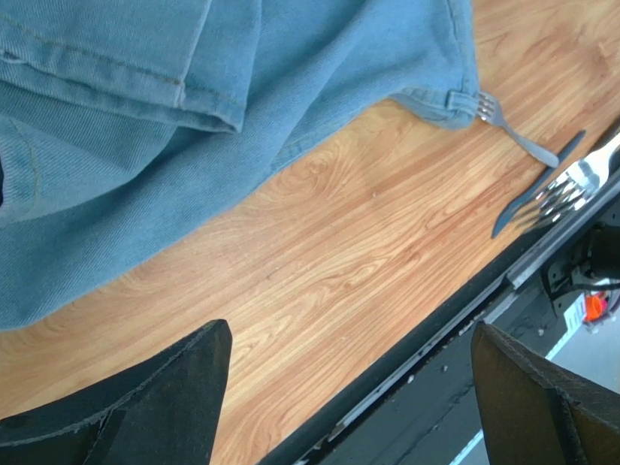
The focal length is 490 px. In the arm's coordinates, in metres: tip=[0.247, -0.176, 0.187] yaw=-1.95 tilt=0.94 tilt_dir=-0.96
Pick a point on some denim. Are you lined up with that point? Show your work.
Denim: pixel (80, 122)
Going straight down, the gripper lands at: (172, 271)
Offset right in the picture ≈ -0.049 m
Offset up in the picture ≈ 0.079 m
Picture right, in the arm's axes = (cos(yaw), sin(yaw)) = (cos(-1.95), sin(-1.95)) = (-0.370, -0.929)
Picture up, in the arm's axes = (-sin(yaw), cos(yaw)) = (0.929, -0.370)
Move = offset right × picture right + offset up × picture up = -0.049 × (-0.370, -0.929) + 0.079 × (0.929, -0.370) = (0.092, 0.016) m
Target = tip + move = (0.247, -0.176) + (0.092, 0.016) = (0.339, -0.160) m
Distance to move = √(0.092² + 0.016²) = 0.093 m
Lined up (within 0.02 m)? 0.093 ≥ 0.02, so no
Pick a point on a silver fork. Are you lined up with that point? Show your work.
Silver fork: pixel (545, 160)
Going straight down, the gripper lands at: (172, 271)
Offset right in the picture ≈ 0.377 m
Offset up in the picture ≈ 0.090 m
Picture right, in the arm's axes = (cos(yaw), sin(yaw)) = (cos(-1.95), sin(-1.95)) = (-0.370, -0.929)
Picture up, in the arm's axes = (-sin(yaw), cos(yaw)) = (0.929, -0.370)
Move = offset right × picture right + offset up × picture up = 0.377 × (-0.370, -0.929) + 0.090 × (0.929, -0.370) = (-0.056, -0.384) m
Target = tip + move = (0.247, -0.176) + (-0.056, -0.384) = (0.191, -0.560) m
Distance to move = √((-0.056)² + (-0.384)²) = 0.388 m
Lined up (within 0.02 m)? 0.388 ≥ 0.02, so no
